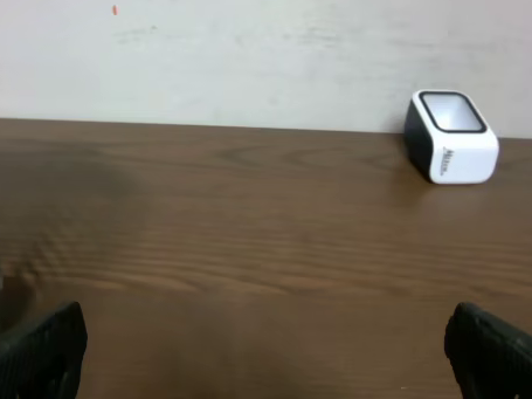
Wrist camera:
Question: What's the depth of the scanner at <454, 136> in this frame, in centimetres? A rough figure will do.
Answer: around 46 cm

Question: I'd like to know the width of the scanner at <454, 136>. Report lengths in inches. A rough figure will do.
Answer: around 5 in

